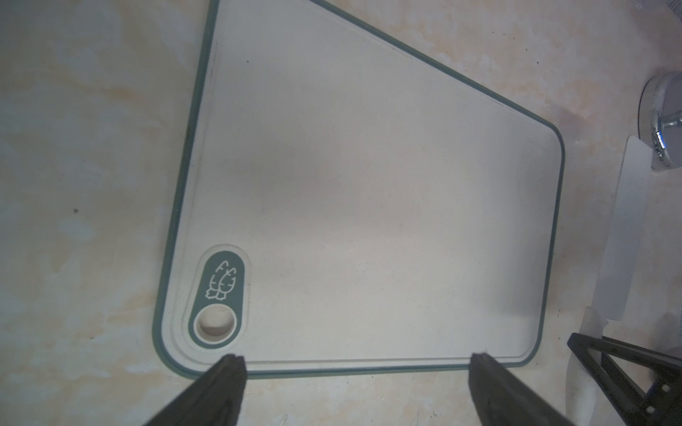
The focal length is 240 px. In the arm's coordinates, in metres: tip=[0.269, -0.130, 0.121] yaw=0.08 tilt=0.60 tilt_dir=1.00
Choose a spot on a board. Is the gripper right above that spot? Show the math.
Board: pixel (369, 203)
Spot straight below the gripper: (295, 285)
Gap right in the picture: about 0.066 m
Gap up in the picture: about 0.063 m
Picture right, in the arm's axes = (cos(yaw), sin(yaw)) = (cos(0.08), sin(0.08)) = (0.997, 0.080)
Picture up, in the arm's axes = (-sin(yaw), cos(yaw)) = (-0.080, 0.997)
Move = gap right * picture right + gap up * picture up = 0.066 * (0.997, 0.080) + 0.063 * (-0.080, 0.997) = (0.061, 0.068) m
Goal = tip + move = (0.269, -0.130) + (0.061, 0.068) = (0.330, -0.062) m
Length of the move = sqrt(0.061^2 + 0.068^2) = 0.091 m
Lined up (within 0.02 m)? 0.091 >= 0.02, so no
